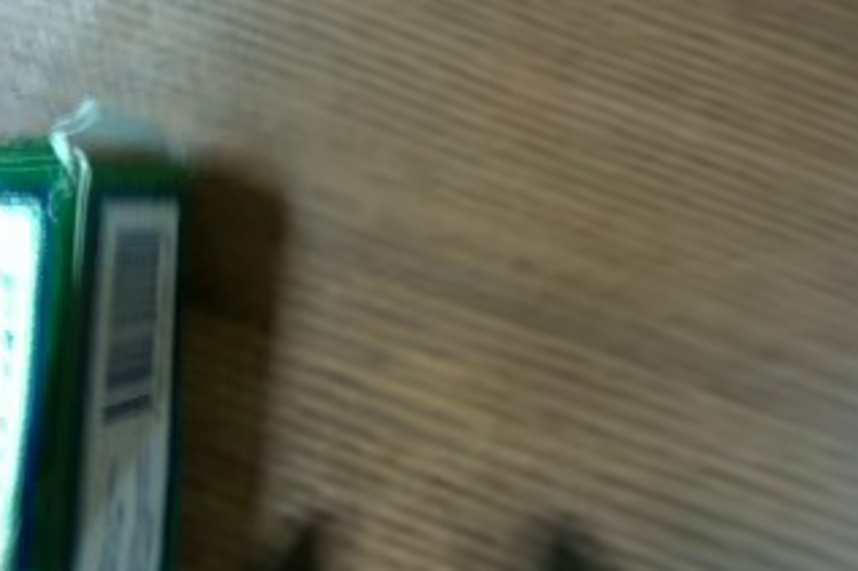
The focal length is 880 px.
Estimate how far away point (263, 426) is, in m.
0.125
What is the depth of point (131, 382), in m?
0.106
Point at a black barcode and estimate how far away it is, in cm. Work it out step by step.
Location: (131, 317)
Opposite edges: (129, 411), (138, 230)
Span in pixels = √((138 − 129)² + (411 − 230)²) = 181 px
Actual span ≈ 2.2 cm
Depth = focal length × actual span / span in pixels = 880 × 2.2 / 181 = 10.7 cm
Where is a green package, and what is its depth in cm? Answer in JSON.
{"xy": [12, 236], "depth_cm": 9.1}
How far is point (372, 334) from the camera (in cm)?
12.3
